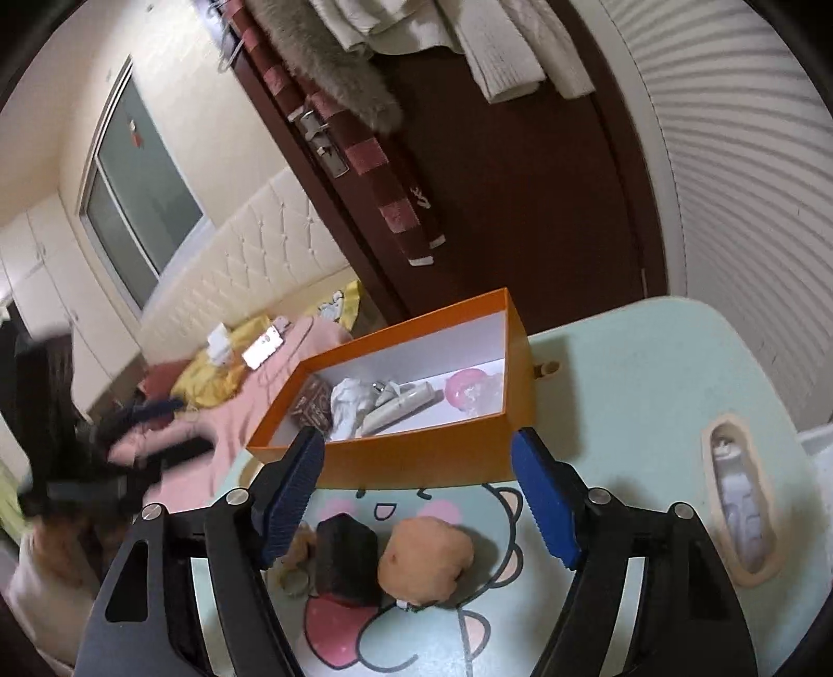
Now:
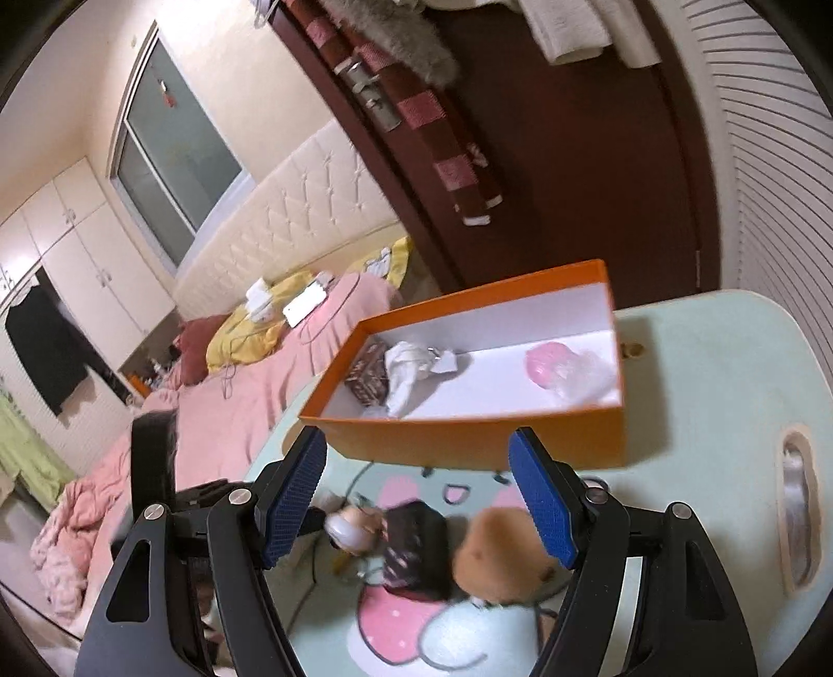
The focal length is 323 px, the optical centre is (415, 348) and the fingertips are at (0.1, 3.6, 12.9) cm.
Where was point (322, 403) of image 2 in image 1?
[269, 434]
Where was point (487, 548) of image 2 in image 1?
[411, 557]
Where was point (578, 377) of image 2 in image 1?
[485, 398]
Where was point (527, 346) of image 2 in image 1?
[449, 374]
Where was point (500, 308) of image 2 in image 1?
[422, 340]
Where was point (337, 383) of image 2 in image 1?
[282, 416]
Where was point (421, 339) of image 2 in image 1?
[358, 375]
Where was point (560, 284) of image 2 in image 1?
[470, 314]
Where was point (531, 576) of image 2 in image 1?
[449, 580]
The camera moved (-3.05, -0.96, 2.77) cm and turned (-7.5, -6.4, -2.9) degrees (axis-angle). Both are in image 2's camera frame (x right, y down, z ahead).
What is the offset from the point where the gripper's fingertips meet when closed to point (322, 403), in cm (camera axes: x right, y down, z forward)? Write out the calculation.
In image 1: (269, 434)
Lens distortion: too large to triangulate
Depth ≈ 27.6 cm
Right of the camera ≈ -8.3 cm
Down from the camera ≈ 4.9 cm
Offset = (right, down, depth) − fingertips = (-8.3, 4.9, 27.6) − (0.1, 3.6, 12.9) = (-8.4, 1.3, 14.7) cm
Between the fingers? no
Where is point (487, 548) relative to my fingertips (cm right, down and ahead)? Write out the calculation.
In image 1: (411, 557)
Lens distortion: too large to triangulate
Depth ≈ 13.3 cm
Right of the camera ≈ 3.5 cm
Down from the camera ≈ 9.8 cm
Offset = (right, down, depth) − fingertips = (3.5, 9.8, 13.3) − (0.1, 3.6, 12.9) = (3.4, 6.2, 0.4) cm
Between the fingers? no
